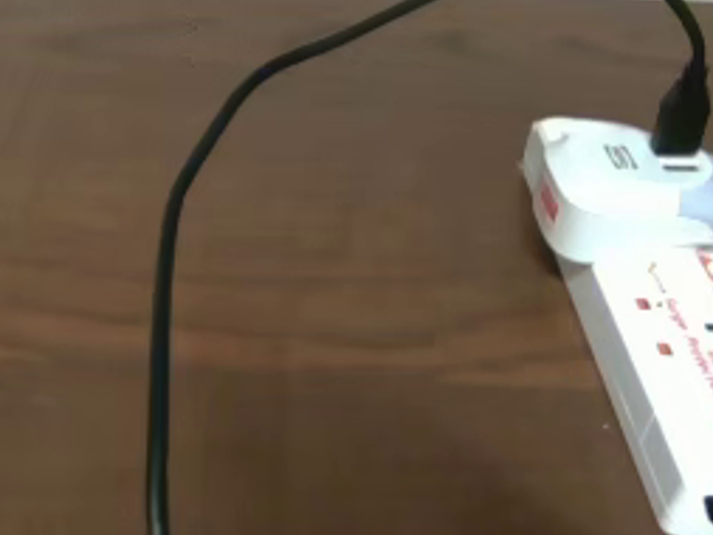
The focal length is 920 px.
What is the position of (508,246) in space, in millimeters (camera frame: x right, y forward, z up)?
(61, 388, 9)

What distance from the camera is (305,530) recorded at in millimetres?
273

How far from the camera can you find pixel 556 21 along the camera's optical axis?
567mm

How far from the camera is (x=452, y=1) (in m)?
0.579

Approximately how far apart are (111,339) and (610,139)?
0.204 meters

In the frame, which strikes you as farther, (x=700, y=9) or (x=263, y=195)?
(x=700, y=9)

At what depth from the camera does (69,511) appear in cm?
26.8

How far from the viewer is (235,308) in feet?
1.126

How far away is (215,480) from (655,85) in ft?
1.139

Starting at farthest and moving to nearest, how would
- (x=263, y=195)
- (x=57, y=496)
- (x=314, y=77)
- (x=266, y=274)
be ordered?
(x=314, y=77)
(x=263, y=195)
(x=266, y=274)
(x=57, y=496)

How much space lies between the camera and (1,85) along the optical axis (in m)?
0.451

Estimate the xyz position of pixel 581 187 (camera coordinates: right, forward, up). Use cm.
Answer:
(8.0, 34.1, 2.9)

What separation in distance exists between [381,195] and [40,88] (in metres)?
0.190

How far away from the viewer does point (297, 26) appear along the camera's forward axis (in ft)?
1.748

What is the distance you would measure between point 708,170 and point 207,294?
0.192 metres

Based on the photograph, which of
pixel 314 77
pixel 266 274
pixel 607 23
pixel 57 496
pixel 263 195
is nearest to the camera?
pixel 57 496

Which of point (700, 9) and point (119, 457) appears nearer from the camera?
point (119, 457)

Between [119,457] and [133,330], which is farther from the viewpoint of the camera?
[133,330]

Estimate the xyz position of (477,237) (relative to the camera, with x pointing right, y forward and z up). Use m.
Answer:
(0.049, 0.391, 0.013)

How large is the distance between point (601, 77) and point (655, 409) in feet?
0.884

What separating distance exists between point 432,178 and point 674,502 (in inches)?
7.38

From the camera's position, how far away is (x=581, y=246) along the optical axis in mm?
347

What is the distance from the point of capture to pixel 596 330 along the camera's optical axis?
338 mm
